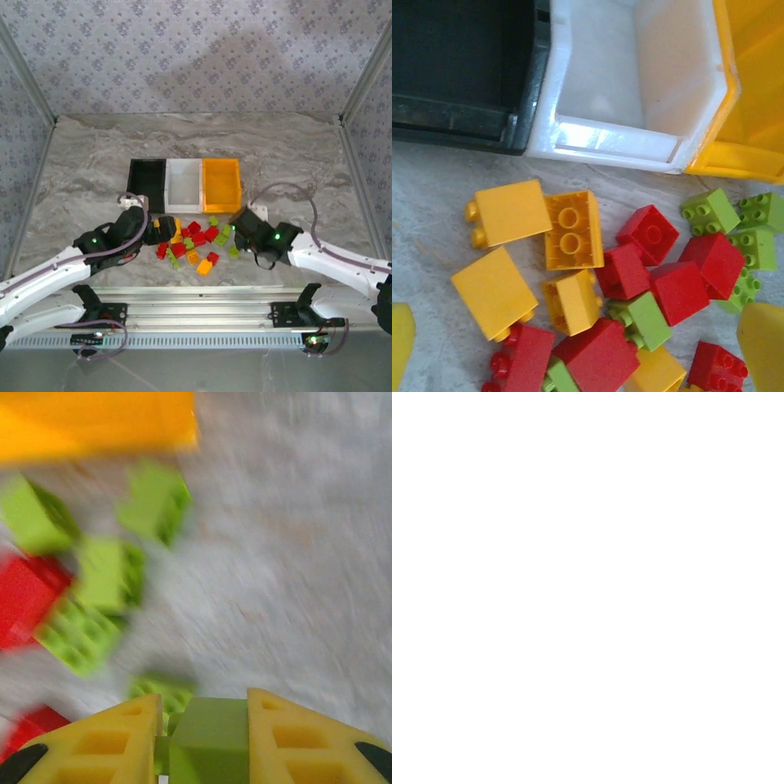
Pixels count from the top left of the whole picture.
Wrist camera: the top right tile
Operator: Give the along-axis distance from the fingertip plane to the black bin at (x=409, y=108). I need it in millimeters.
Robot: 102 millimeters from the fingertips.
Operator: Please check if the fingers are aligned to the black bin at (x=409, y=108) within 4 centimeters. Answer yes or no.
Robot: no
